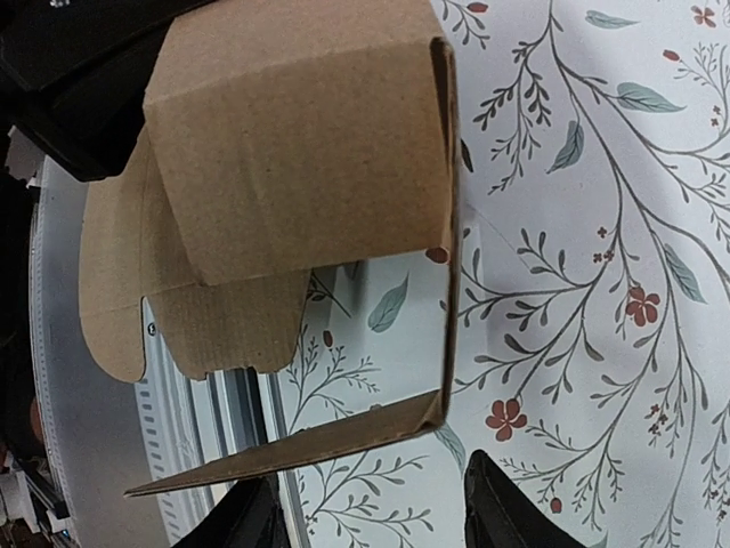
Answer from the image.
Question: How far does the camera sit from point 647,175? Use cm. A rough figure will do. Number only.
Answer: 13

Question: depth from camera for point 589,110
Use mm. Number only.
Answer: 140

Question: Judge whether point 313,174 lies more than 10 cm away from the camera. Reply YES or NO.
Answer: NO

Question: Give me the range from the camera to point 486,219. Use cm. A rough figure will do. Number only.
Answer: 16

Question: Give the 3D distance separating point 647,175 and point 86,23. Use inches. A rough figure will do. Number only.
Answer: 8

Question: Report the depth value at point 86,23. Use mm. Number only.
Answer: 66

